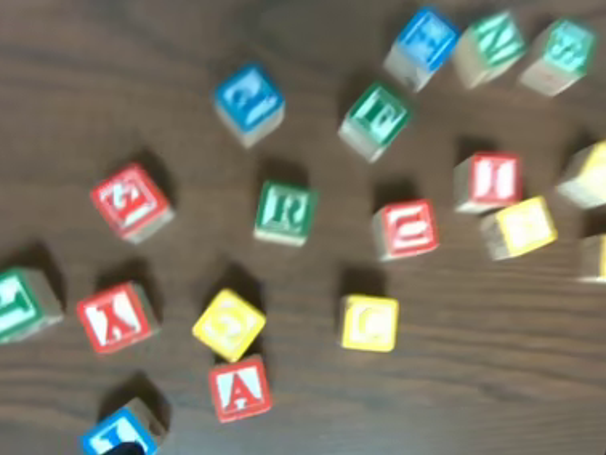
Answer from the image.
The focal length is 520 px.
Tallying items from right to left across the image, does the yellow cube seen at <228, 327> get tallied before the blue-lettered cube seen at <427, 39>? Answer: No.
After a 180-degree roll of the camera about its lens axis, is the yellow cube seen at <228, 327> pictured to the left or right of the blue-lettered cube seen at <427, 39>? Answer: Right.
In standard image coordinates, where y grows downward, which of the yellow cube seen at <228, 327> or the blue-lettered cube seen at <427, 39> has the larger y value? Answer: The yellow cube.
